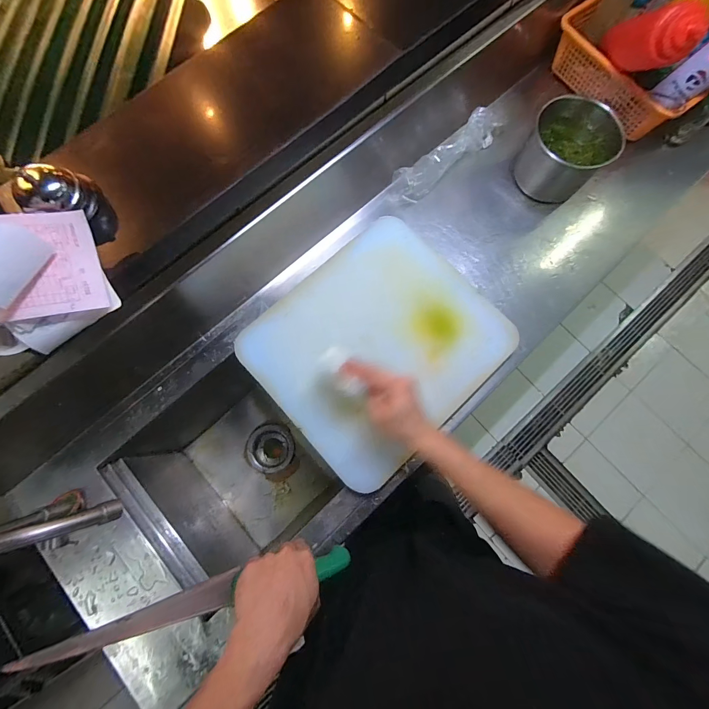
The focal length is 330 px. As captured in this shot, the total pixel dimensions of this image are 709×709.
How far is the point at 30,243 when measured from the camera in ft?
1.056

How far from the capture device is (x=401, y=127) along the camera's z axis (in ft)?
1.974

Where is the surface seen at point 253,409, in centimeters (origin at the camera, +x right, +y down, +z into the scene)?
(-25.0, 13.6, 80.4)

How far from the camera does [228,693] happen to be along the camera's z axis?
283mm

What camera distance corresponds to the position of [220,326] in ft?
1.951

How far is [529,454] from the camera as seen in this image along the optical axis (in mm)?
1363

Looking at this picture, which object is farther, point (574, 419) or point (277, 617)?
point (574, 419)

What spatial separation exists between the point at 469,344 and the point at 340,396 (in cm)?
25.1

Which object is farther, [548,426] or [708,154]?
[548,426]

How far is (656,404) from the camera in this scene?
132.3cm

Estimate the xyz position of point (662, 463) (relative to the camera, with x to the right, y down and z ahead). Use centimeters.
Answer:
(125.1, 44.1, 132.9)

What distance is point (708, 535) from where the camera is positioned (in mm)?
1264

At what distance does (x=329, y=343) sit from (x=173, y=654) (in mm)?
526

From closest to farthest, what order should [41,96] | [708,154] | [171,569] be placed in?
[171,569] < [41,96] < [708,154]

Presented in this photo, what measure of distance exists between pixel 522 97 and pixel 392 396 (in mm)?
749

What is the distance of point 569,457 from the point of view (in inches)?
52.28

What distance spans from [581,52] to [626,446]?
4.614 ft

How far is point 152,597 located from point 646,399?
171.8 cm

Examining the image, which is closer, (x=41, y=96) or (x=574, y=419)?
(x=41, y=96)

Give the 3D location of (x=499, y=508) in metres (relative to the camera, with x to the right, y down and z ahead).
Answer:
(0.170, 0.180, 0.382)

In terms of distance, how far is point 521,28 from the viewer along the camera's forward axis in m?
0.688

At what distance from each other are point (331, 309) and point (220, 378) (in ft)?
1.110

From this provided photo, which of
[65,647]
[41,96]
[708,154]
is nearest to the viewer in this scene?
[65,647]
